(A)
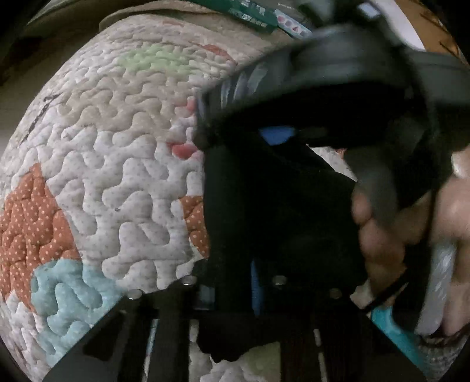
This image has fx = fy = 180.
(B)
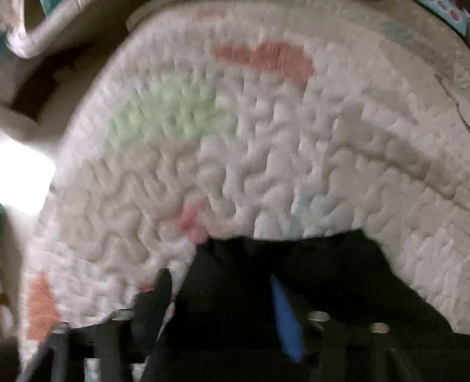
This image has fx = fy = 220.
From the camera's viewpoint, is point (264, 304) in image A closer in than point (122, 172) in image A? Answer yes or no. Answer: yes
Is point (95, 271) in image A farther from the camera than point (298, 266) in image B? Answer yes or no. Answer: no
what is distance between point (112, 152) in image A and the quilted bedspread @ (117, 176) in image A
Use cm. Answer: 1.8 centimeters
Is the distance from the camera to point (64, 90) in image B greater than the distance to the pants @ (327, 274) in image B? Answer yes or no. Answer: yes
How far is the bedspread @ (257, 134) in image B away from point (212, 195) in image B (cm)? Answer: 5.6 centimeters
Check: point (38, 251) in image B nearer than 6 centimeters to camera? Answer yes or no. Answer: no
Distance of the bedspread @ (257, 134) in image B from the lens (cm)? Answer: 15.2 centimeters
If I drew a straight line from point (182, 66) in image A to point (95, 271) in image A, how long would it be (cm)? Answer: 22.5 centimeters
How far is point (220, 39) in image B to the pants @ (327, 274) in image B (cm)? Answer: 22.6 centimeters
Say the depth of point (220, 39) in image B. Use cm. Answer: 18.3 centimeters
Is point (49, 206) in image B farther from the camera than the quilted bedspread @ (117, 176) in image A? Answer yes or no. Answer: yes
